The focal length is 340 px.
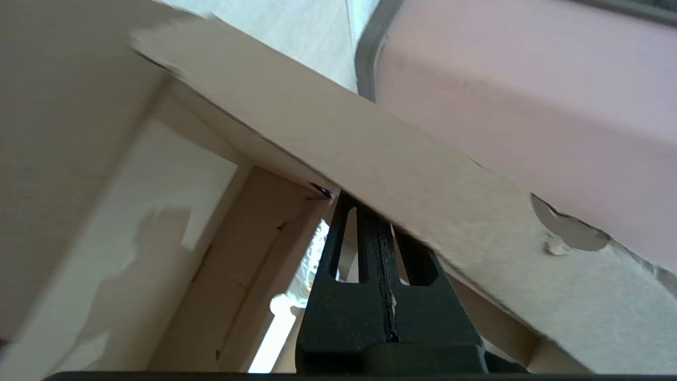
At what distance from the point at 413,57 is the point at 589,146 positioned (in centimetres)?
35.4

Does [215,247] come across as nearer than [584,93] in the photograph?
Yes

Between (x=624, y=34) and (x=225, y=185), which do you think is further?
(x=624, y=34)

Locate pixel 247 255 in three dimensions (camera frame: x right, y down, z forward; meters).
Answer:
(-0.101, 0.065, 0.390)

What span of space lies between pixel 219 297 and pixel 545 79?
2.170 feet

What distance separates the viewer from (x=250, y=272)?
386 millimetres

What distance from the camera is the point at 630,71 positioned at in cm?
62.3

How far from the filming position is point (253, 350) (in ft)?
1.200

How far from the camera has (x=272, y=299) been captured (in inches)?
14.71

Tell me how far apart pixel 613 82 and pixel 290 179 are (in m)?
0.631

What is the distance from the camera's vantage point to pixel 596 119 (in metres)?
0.612

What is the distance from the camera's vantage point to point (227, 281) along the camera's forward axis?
389 millimetres

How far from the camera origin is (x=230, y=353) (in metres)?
0.372

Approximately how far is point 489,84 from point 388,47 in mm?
200

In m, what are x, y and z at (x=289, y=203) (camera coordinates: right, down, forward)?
(-0.054, 0.007, 0.395)

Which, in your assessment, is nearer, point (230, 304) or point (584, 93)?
point (230, 304)

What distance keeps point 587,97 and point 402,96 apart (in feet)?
1.096

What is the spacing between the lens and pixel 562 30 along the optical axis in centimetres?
66.0

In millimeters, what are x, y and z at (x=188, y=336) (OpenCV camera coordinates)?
(-166, 155, 386)

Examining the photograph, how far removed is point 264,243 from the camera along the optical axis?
1.277 ft

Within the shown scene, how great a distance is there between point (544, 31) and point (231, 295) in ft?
2.391
